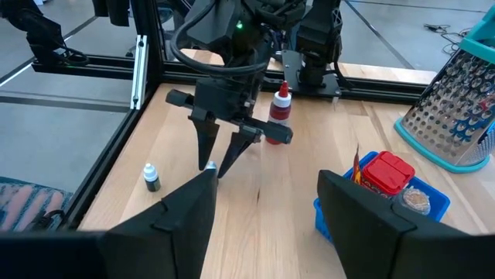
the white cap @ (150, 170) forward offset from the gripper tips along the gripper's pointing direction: 213 mm
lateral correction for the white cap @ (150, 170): left
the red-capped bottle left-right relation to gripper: right
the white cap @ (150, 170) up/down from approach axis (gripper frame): down: 108 mm
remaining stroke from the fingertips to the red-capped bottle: 302 mm
